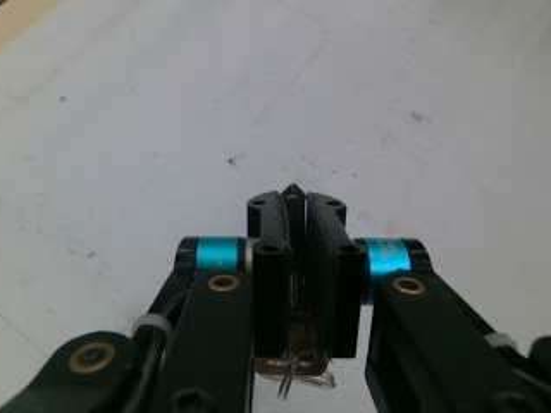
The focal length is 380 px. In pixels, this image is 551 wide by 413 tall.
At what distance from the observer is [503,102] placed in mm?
300

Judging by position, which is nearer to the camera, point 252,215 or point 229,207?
point 252,215

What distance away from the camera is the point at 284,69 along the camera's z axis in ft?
1.029

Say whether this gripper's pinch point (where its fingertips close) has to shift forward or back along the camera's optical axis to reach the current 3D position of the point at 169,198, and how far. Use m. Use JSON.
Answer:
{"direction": "forward", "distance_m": 0.147}

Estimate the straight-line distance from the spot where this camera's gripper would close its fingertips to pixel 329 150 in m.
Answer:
0.176

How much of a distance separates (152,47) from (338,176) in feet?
0.666

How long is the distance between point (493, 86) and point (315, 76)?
5.58 inches

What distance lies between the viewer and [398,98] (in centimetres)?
30.1

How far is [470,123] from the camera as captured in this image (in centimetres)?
29.1

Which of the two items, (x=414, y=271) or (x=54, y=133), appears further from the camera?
(x=54, y=133)

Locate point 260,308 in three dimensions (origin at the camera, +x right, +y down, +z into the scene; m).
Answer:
(-0.003, 0.023, 0.083)

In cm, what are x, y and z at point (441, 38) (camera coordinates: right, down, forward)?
(14.4, -14.6, 33.0)

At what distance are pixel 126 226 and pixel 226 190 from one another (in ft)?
0.240

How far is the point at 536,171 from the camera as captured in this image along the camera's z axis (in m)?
0.273

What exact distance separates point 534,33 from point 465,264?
0.232 m

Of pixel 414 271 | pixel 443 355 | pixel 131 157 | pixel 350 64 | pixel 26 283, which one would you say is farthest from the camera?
pixel 350 64

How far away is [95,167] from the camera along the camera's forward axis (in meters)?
0.272

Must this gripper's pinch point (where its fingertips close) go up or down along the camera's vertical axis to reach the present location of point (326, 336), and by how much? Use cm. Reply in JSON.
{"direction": "down", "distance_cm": 2.2}

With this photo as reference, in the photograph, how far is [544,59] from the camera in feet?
1.051

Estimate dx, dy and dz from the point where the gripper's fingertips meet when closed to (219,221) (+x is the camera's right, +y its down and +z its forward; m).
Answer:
(-0.042, 0.002, 0.140)

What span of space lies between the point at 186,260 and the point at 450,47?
33.0cm

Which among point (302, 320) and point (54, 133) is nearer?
point (302, 320)

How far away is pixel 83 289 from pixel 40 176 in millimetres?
99

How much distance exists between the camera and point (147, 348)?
6.2 centimetres

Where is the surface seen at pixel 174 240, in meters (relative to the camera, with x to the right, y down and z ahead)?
(-0.068, 0.023, 0.248)

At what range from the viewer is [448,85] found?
0.307 metres

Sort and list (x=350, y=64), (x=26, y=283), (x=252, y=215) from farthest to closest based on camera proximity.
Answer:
(x=350, y=64) > (x=26, y=283) > (x=252, y=215)
